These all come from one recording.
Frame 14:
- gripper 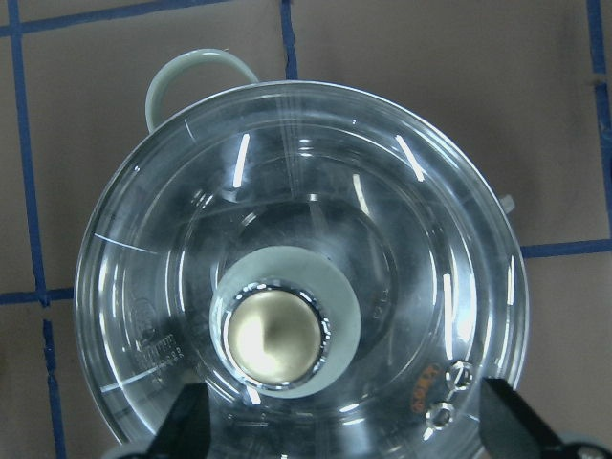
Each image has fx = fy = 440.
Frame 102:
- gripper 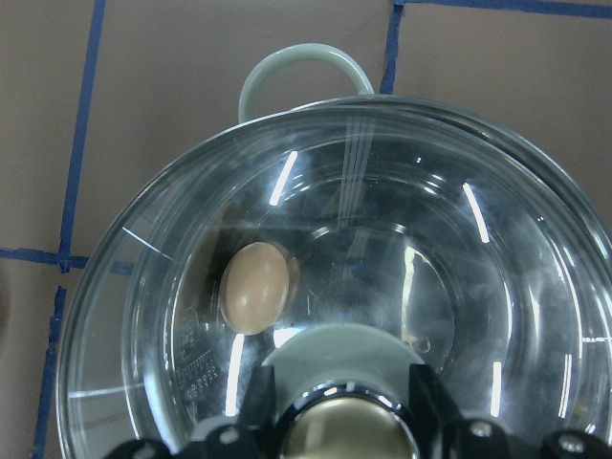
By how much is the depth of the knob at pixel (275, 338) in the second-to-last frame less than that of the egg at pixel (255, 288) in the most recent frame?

3.5 inches

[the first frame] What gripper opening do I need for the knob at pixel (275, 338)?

About 1.5 inches

